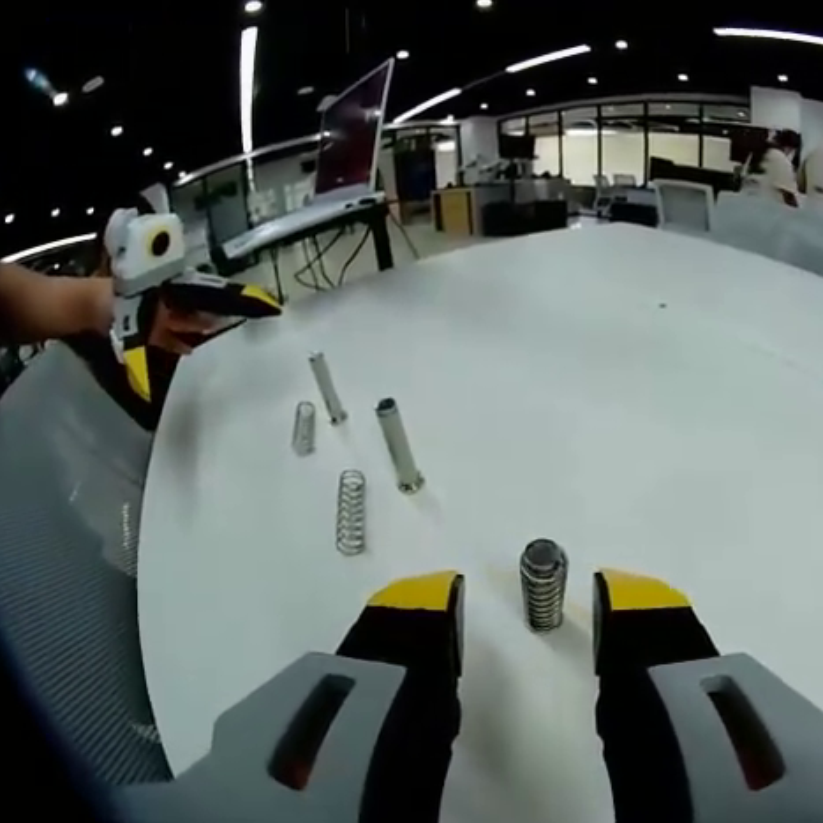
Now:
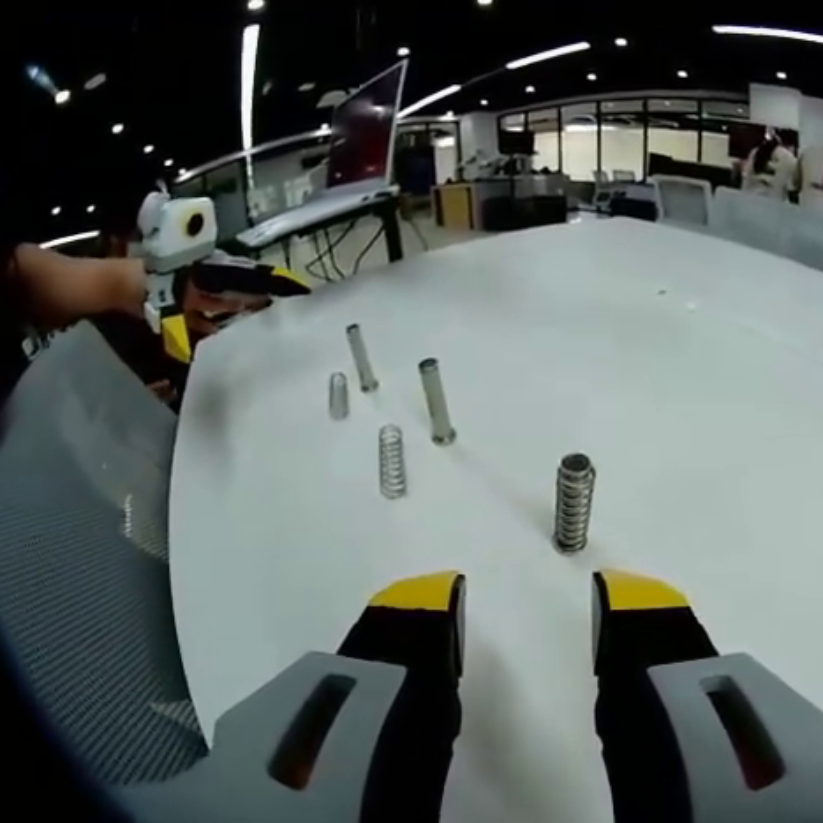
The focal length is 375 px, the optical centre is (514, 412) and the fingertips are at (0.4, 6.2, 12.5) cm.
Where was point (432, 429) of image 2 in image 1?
[397, 475]
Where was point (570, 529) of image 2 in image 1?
[541, 612]
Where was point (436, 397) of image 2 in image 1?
[398, 442]
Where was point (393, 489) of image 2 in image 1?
[351, 544]
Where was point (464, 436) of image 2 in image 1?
[432, 482]
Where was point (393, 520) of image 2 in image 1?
[351, 580]
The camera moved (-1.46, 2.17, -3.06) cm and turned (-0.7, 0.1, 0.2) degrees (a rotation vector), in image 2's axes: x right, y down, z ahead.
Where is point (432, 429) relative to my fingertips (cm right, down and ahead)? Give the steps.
Match in image 1: (397, 475)
Lens distortion: small
Corrected for the turn = (397, 475) rotated by (0.7, -0.1, -0.2) degrees = (397, 471)
Disparity in y = 471 − 429 = 42 px
Pixels from centre = 471 − 412 = 59 px
Depth = (focal length × move down − pixels from centre × move ahead) ÷ disparity = (375 × 2.17 − 59 × (-3.06)) ÷ 42 = (813.75 − (-180.54)) ÷ 42 = 994.29 ÷ 42 = 23.7 cm
Right of the camera = (x − centre x) × depth ÷ focal length = (432 − 514) × 23.7 ÷ 375 = -5.2 cm
Down from the camera = (y − centre y) × depth ÷ focal length = (429 − 412) × 23.7 ÷ 375 = 1.1 cm
From the fingertips = (right, down, depth) − fingertips = (-5.2, 1.1, 23.7) − (0.4, 6.2, 12.5) = (-5.6, -5.1, 11.2) cm
Between the fingers? no
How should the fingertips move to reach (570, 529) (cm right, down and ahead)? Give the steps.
Match in image 1: (541, 612)
Lens distortion: too large to triangulate
Depth ≈ 16.5 cm
Right of the camera ≈ 2.6 cm
Down from the camera ≈ 5.4 cm
From the fingertips = (right, down, depth) − fingertips = (2.6, 5.4, 16.5) − (0.4, 6.2, 12.5) = (2.2, -0.8, 4.0) cm
Between the fingers? no
